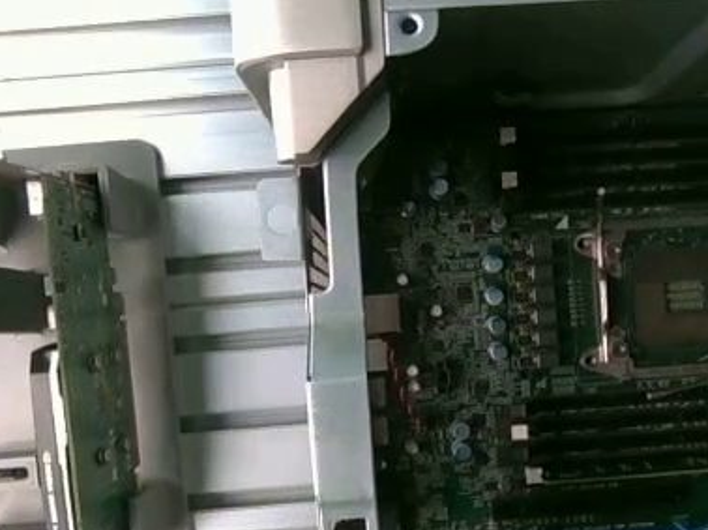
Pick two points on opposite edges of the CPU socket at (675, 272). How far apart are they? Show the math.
Physical size ≈ 7.6 cm
Edges: (672, 217), (681, 375)
Size in the image = √((681 - 672)² + (375 - 217)²) = 158 px
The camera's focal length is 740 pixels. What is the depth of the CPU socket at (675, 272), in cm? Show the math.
Depth = focal length × physical size / size in the image = 740 × 7.6 / 158 = 35.6 cm
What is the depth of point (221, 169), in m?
0.367
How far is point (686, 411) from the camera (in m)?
0.354
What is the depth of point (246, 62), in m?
0.206
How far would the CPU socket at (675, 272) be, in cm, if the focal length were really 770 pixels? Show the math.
Depth = focal length × physical size / size in the image = 770 × 7.6 / 158 = 37.0 cm
